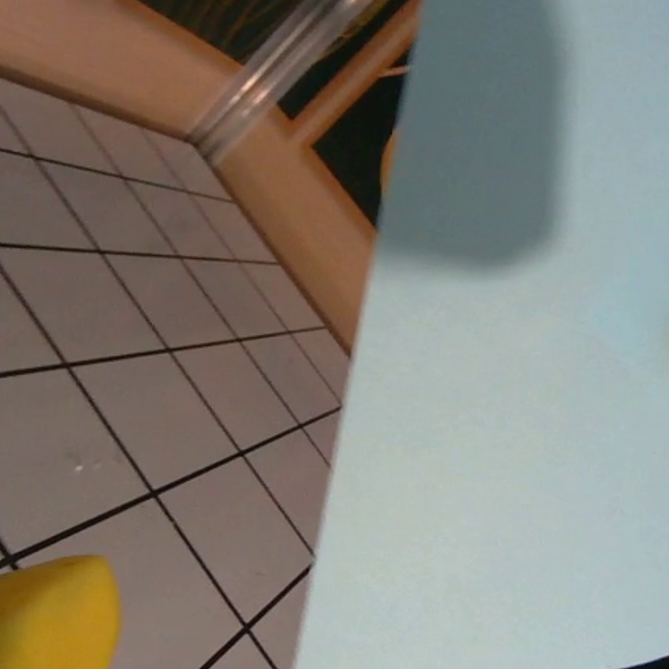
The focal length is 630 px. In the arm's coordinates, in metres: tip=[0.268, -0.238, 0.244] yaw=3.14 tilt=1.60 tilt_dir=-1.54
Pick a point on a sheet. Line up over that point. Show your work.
Sheet: pixel (538, 340)
Spot straight below the gripper: below the picture
Gap right in the picture ≈ 0.005 m
Gap up in the picture ≈ 0.054 m
Picture right, in the arm's axes = (cos(yaw), sin(yaw)) = (cos(3.14), sin(3.14)) = (-1.000, 0.002)
Picture up, in the arm's axes = (-sin(yaw), cos(yaw)) = (-0.002, -1.000)
Move = gap right × picture right + gap up × picture up = 0.005 × (-1.000, 0.002) + 0.054 × (-0.002, -1.000) = (-0.005, -0.054) m
New position = tip + move = (0.268, -0.238) + (-0.005, -0.054) = (0.263, -0.292) m
Length of the move = √((-0.005)² + (-0.054)²) = 0.054 m
Lined up before the move (within 0.02 m)? 0.054 ≥ 0.02, so no
